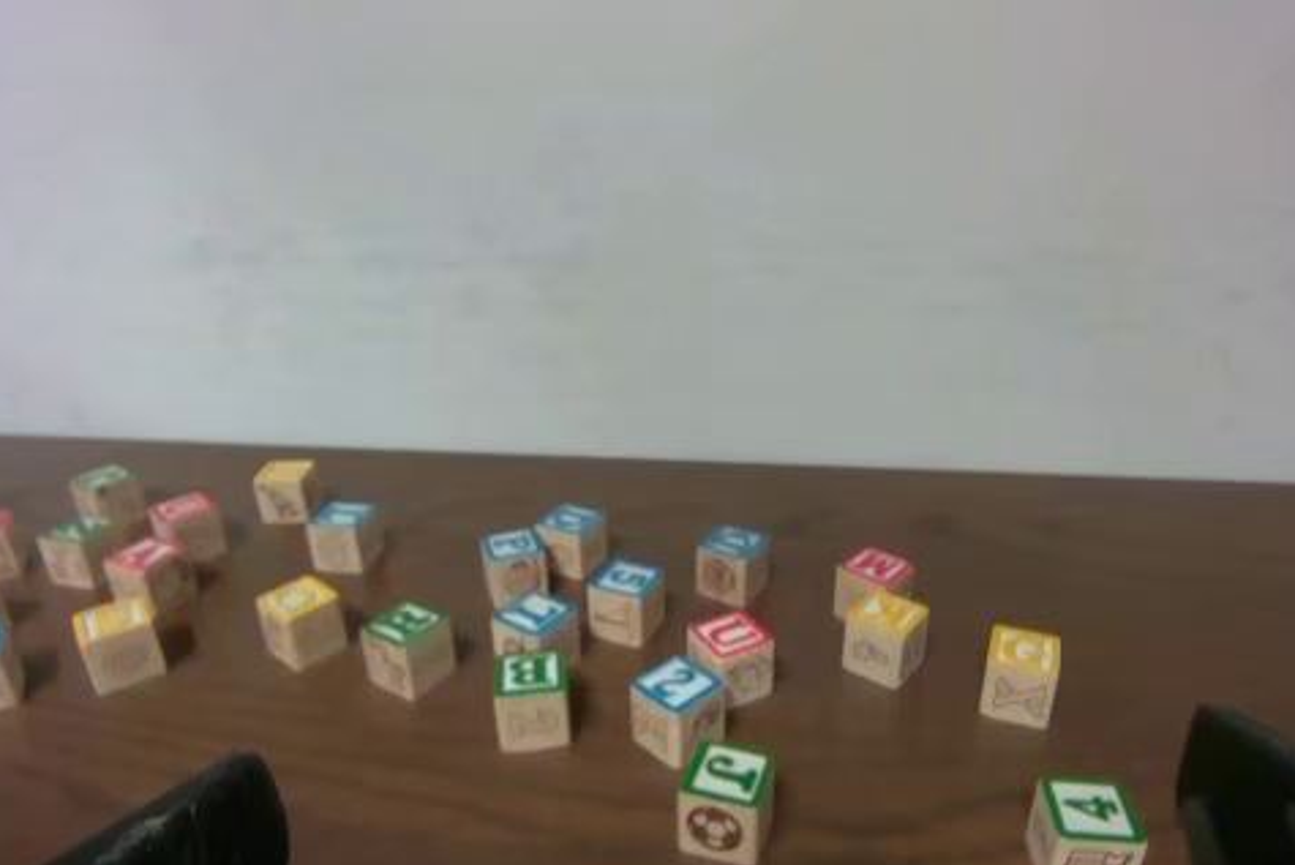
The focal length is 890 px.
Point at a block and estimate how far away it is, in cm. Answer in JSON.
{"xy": [1083, 822], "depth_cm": 30.7}
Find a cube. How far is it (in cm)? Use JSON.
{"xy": [677, 691], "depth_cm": 37.1}
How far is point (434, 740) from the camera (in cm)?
38.7
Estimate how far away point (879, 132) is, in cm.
54.3
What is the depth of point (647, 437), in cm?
64.8
